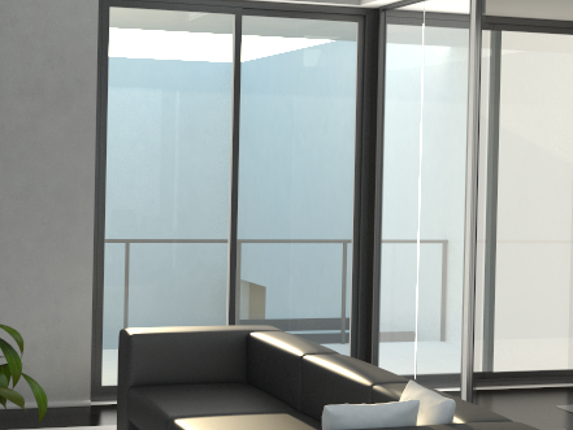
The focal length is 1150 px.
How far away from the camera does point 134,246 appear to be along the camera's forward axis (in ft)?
24.9

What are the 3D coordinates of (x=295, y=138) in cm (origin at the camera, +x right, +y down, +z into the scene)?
(6, -53, 803)

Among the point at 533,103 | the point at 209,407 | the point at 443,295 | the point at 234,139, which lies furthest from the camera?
the point at 234,139

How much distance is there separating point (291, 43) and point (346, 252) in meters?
1.52

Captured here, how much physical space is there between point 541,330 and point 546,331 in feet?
0.16

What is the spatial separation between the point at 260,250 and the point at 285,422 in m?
2.68

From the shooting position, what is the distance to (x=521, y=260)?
651cm

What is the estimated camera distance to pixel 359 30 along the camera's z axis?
8163 mm

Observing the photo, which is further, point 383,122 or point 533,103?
point 383,122

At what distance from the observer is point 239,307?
7.93 meters

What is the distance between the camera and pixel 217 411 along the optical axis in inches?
221

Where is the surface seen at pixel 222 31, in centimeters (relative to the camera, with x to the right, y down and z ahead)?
(-43, -124, 776)

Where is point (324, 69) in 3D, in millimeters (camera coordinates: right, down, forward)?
(259, -1016, 8080)

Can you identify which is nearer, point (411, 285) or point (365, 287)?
point (411, 285)

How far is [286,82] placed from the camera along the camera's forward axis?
7.98 m

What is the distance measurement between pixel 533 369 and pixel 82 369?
2.82 metres

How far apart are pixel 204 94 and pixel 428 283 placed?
1926 millimetres

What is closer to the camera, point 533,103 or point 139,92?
point 533,103

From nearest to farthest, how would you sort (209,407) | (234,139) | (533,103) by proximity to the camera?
(209,407), (533,103), (234,139)

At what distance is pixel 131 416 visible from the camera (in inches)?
238

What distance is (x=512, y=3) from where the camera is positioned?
259 inches

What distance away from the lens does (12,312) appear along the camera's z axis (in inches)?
284

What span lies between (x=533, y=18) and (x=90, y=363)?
346cm
